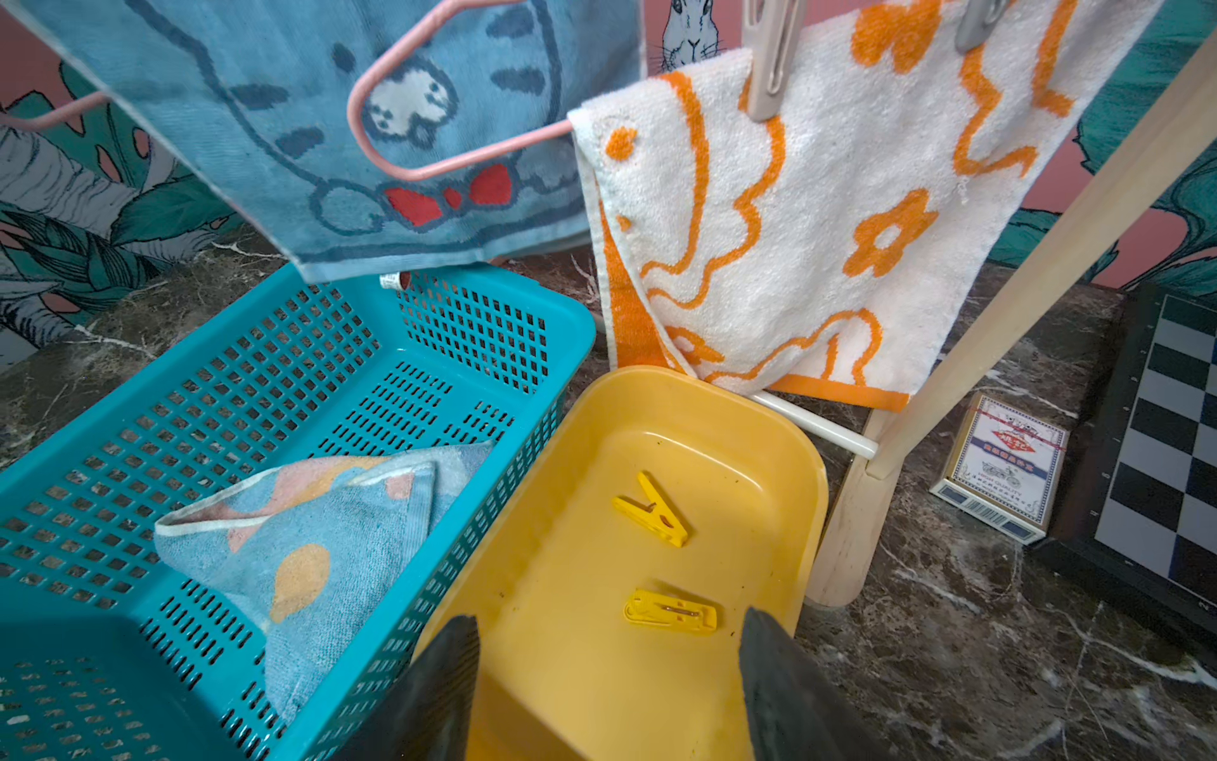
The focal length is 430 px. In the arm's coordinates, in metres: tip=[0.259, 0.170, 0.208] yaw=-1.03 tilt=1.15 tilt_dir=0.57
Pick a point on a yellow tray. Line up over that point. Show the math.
Yellow tray: pixel (593, 685)
Spot straight below the gripper: (626, 715)
Offset right in the picture ~ -0.020 m
Offset up in the picture ~ 0.014 m
Picture right, in the arm's axes = (cos(yaw), sin(yaw)) = (cos(-1.03), sin(-1.03)) = (0.515, -0.857)
Picture up, in the arm's axes = (-sin(yaw), cos(yaw)) = (0.857, 0.515)
Move = offset right * picture right + offset up * picture up = -0.020 * (0.515, -0.857) + 0.014 * (0.857, 0.515) = (0.002, 0.024) m
Target = tip + move = (0.259, 0.170) + (0.002, 0.024) = (0.261, 0.194) m
Length of the move = sqrt(0.002**2 + 0.024**2) = 0.024 m
Lined up to begin with (within 0.02 m)? 0.024 >= 0.02, so no
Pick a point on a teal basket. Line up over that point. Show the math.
Teal basket: pixel (344, 368)
Spot straight below the gripper: (626, 715)
Offset right in the picture ~ -0.244 m
Offset up in the picture ~ 0.234 m
Picture right, in the arm's axes = (cos(yaw), sin(yaw)) = (cos(-1.03), sin(-1.03)) = (0.515, -0.857)
Picture up, in the arm's axes = (-sin(yaw), cos(yaw)) = (0.857, 0.515)
Move = offset right * picture right + offset up * picture up = -0.244 * (0.515, -0.857) + 0.234 * (0.857, 0.515) = (0.075, 0.330) m
Target = tip + move = (0.259, 0.170) + (0.075, 0.330) = (0.334, 0.500) m
Length of the move = sqrt(0.075**2 + 0.330**2) = 0.338 m
Lined up to begin with (within 0.02 m)? 0.338 >= 0.02, so no
